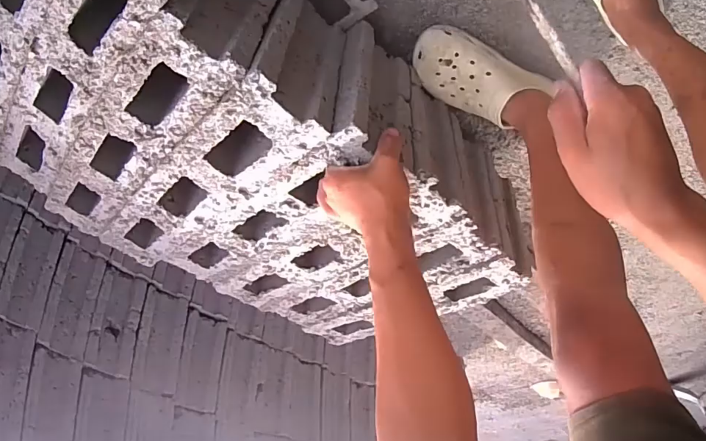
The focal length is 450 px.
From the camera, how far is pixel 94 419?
0.645 metres

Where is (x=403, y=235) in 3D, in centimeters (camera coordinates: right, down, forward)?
(4.5, 1.3, 40.2)

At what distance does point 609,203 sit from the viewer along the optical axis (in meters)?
0.243

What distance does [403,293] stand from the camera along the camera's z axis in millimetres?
361

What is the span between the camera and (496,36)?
0.567 meters

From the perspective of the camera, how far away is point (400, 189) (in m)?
0.412

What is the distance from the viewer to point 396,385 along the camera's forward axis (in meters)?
0.328

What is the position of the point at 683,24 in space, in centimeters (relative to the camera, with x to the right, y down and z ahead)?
(46.7, -29.6, 47.8)

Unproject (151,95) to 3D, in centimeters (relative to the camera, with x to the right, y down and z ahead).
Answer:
(-19.5, -11.6, 38.5)

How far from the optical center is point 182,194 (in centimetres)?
52.7

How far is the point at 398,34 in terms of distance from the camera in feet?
1.927

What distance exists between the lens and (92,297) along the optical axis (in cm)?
73.3

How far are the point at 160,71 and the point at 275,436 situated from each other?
83.7cm
